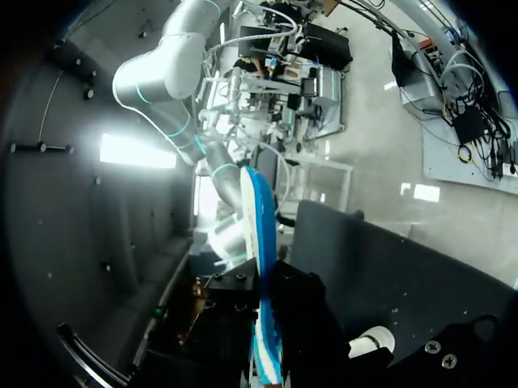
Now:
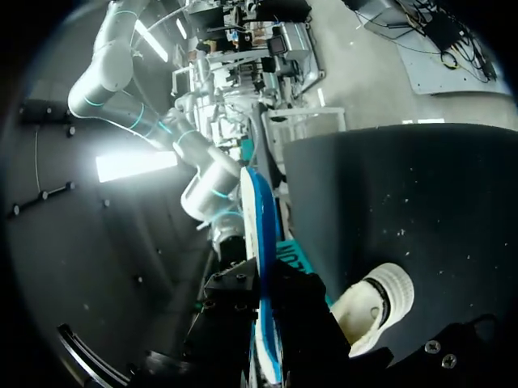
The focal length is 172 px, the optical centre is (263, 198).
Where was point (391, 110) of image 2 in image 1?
[397, 183]
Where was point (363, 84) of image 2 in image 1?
[378, 151]
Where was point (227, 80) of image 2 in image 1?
[247, 101]
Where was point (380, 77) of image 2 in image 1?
[397, 150]
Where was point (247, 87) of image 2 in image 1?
[263, 114]
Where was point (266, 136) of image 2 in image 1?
[277, 175]
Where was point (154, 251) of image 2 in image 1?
[128, 244]
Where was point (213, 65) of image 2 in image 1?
[243, 85]
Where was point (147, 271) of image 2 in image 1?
[117, 261]
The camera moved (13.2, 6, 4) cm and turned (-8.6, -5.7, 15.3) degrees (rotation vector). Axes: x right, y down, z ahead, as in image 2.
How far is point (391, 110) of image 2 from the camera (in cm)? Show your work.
Match in image 1: (397, 183)
Lens distortion: too large to triangulate
Depth ≈ 69.8 cm
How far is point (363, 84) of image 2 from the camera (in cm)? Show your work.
Match in image 1: (378, 151)
Lens distortion: too large to triangulate
Depth ≈ 84.7 cm
